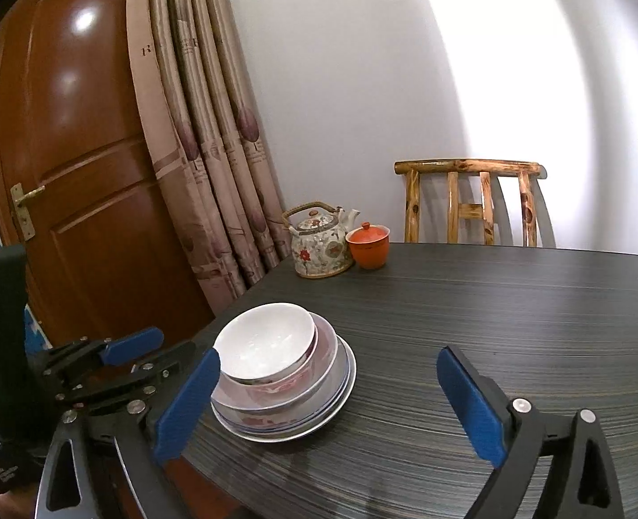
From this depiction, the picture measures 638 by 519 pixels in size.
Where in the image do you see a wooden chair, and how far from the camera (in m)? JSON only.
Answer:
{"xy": [469, 203], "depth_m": 0.661}

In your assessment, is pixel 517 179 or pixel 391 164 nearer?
pixel 517 179

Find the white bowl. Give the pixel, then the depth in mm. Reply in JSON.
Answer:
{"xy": [264, 339], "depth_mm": 293}

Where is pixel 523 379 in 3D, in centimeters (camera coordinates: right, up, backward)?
(23.3, -13.5, -22.9)

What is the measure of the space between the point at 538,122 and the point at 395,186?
1.539 feet

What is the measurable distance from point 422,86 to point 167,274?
3.318ft

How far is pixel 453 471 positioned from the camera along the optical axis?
0.563ft

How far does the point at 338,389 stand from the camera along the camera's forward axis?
254 millimetres

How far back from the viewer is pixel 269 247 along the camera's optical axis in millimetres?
1036

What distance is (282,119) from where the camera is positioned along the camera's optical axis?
880mm

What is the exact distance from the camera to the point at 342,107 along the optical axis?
29.48 inches

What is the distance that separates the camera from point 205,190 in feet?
2.666

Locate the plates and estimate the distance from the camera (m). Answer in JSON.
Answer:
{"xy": [328, 412], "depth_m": 0.240}

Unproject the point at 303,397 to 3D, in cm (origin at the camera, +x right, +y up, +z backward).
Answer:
(-1.5, -12.4, -22.7)

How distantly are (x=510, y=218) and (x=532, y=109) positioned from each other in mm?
316

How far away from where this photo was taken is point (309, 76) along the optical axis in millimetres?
748

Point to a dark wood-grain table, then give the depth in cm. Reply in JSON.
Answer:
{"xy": [529, 324], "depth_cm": 29.7}

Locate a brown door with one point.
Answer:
(71, 145)

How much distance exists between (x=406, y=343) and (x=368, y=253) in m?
0.216

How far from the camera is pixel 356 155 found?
804mm

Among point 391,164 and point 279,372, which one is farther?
point 391,164

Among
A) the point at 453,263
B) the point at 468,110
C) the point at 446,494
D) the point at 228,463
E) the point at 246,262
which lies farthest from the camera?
the point at 246,262
